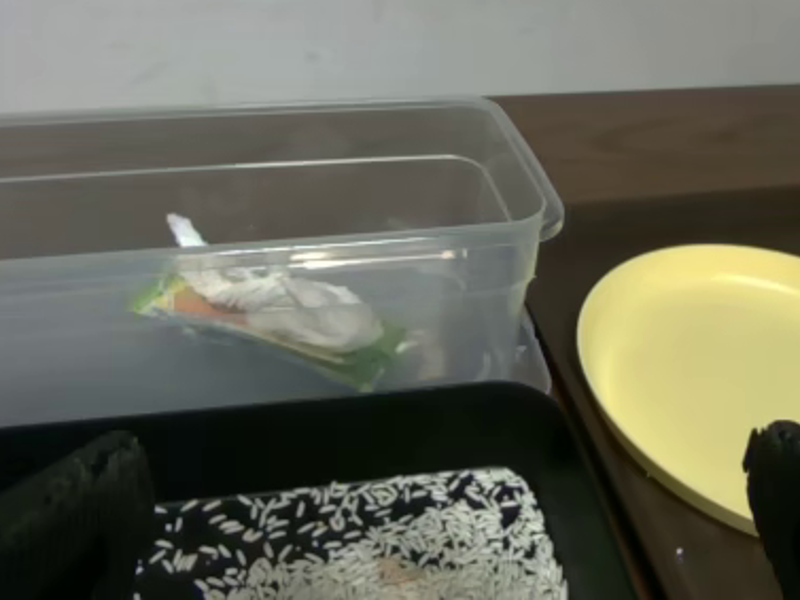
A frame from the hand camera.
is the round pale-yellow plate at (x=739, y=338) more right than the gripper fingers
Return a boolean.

true

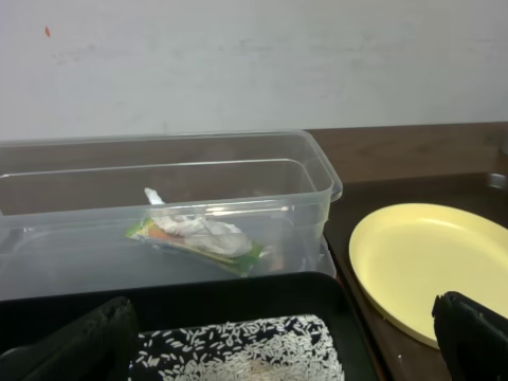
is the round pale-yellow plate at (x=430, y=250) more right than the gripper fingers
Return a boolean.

true

